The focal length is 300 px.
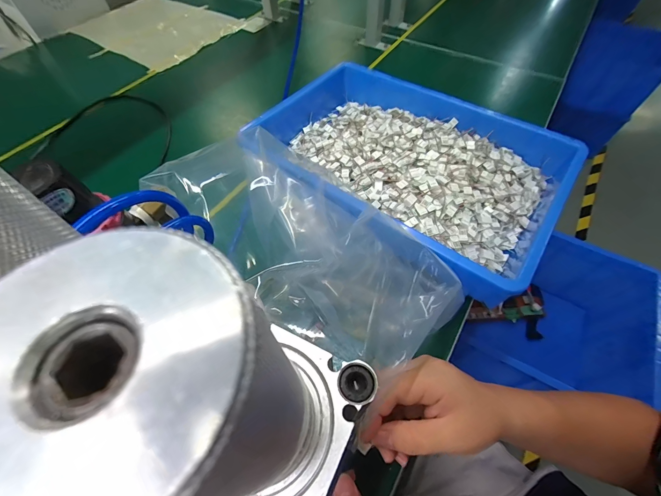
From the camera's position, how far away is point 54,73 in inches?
35.55

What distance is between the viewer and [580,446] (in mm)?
293

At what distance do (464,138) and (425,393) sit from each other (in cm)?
41.7

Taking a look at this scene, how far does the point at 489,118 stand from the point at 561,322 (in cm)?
76.8

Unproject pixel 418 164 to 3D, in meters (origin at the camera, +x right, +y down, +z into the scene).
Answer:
(0.134, -0.128, 0.460)

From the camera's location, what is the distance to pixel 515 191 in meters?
0.455

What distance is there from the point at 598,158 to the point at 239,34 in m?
1.884

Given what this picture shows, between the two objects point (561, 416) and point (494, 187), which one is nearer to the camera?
point (561, 416)

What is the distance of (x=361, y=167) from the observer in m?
0.483

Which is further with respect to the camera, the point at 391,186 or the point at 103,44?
the point at 103,44

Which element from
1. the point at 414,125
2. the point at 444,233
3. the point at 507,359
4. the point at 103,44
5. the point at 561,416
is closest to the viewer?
the point at 561,416

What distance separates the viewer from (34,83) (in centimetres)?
88.2

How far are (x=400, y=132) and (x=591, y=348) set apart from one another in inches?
31.31

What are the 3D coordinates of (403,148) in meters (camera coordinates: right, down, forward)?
(0.119, -0.163, 0.492)

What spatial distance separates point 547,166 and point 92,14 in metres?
1.232

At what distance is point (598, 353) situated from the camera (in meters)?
0.775

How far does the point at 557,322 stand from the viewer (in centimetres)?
92.8

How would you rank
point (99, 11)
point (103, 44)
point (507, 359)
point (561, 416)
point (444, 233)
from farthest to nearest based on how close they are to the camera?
point (99, 11)
point (103, 44)
point (507, 359)
point (444, 233)
point (561, 416)

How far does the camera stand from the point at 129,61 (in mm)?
759

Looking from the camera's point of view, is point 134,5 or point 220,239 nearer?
point 220,239

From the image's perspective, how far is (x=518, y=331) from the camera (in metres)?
0.878

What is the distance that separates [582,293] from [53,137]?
1.330 metres

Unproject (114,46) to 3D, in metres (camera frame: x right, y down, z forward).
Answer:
(-0.566, -0.530, 0.793)
